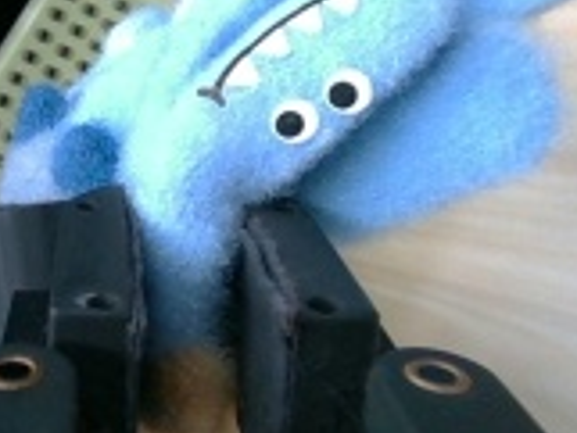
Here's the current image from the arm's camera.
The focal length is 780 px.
The surface at [44, 198] vs the surface at [166, 80]: is the first one farther from the camera?
Options: No | Yes
Yes

Which one's further back, the surface at [102, 202] or the surface at [91, 295]?
Options: the surface at [102, 202] | the surface at [91, 295]
the surface at [102, 202]

which is nearer, the surface at [521, 370] or the surface at [396, 284]
Options: the surface at [396, 284] | the surface at [521, 370]
the surface at [521, 370]

Is the surface at [302, 44] more than 5.5in from where the picture was taken?
Options: Yes | No
No

